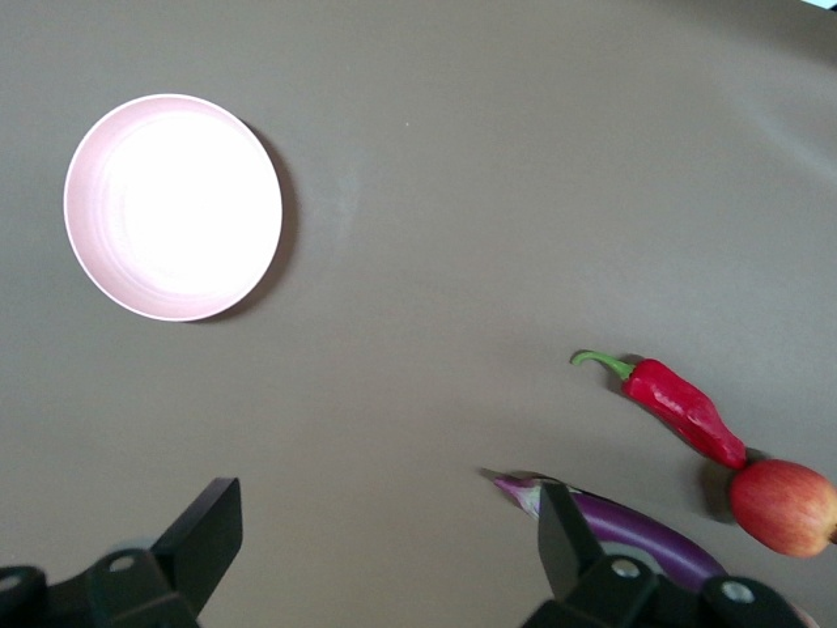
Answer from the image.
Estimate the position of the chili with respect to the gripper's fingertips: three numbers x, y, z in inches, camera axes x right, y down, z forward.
(8.2, -0.2, 10.7)
